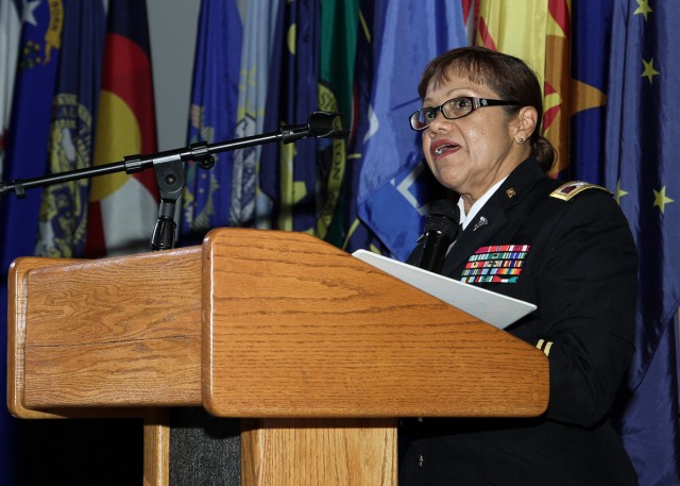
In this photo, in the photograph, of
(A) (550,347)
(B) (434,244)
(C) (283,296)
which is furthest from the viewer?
(B) (434,244)

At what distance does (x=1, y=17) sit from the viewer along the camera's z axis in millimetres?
7135

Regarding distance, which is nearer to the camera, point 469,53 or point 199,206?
point 469,53

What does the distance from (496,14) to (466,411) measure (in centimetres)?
310

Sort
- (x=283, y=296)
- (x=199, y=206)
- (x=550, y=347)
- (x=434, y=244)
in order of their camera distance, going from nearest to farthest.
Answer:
(x=283, y=296), (x=550, y=347), (x=434, y=244), (x=199, y=206)

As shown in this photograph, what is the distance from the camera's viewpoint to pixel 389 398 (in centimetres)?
218

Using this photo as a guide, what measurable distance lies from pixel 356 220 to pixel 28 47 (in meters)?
1.91

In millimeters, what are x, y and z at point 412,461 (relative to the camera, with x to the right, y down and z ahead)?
(126, 376, 3215)

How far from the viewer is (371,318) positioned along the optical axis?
7.10 ft

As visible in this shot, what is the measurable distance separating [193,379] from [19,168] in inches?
191

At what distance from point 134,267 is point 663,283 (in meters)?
2.38

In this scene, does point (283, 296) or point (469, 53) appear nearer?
point (283, 296)

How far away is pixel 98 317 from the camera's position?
2.46 metres

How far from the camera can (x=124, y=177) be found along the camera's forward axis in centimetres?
715

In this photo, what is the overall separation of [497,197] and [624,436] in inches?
46.9

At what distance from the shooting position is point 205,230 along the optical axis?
6.71m

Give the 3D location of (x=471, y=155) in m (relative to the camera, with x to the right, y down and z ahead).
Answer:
(0.27, -0.18, 3.81)

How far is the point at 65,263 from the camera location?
2.89 metres

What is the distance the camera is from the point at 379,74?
571 cm

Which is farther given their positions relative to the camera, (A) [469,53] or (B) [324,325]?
(A) [469,53]

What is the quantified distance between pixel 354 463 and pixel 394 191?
10.4 ft

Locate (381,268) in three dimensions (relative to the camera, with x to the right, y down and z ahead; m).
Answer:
(0.05, 0.03, 2.28)

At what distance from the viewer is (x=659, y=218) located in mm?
4550
